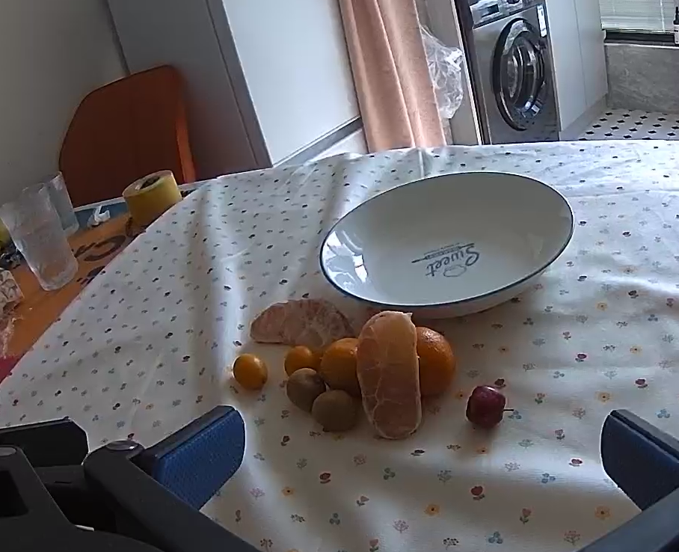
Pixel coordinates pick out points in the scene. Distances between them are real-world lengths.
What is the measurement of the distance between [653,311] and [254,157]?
1079 millimetres

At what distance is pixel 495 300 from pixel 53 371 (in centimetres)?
42.1

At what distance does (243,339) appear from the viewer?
458 mm

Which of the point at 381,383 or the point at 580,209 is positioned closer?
the point at 381,383

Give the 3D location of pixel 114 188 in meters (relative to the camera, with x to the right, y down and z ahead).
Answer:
(-0.596, -0.227, 1.375)

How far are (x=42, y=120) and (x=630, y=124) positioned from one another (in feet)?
8.159

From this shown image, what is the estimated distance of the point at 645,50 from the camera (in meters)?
2.362

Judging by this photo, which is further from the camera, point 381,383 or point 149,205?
point 149,205

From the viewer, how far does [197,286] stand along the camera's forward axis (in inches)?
21.68

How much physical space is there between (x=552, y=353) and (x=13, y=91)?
4.860ft

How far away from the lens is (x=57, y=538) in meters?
0.061

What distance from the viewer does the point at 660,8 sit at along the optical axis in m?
2.271

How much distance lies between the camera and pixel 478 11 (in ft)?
5.584

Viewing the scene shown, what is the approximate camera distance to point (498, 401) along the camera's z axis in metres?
0.303

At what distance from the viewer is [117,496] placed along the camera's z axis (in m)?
0.075

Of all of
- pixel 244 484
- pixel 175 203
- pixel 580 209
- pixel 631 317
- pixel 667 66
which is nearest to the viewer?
pixel 244 484

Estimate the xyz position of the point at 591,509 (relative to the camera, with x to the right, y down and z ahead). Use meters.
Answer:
(0.122, 0.117, 0.239)

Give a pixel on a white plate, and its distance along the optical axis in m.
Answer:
(382, 233), 0.505 m
